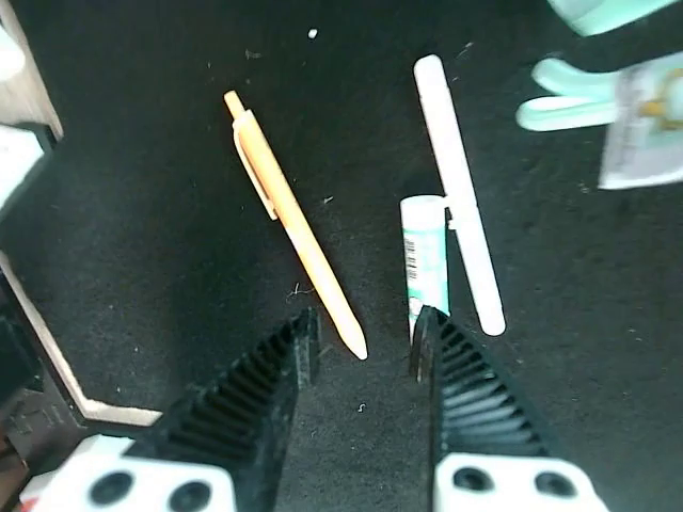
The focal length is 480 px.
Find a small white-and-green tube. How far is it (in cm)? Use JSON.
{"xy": [426, 272], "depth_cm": 23.7}
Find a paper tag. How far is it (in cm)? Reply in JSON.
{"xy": [642, 127], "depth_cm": 24.6}
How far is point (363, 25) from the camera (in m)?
0.223
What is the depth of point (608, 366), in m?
0.285
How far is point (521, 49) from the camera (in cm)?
23.3
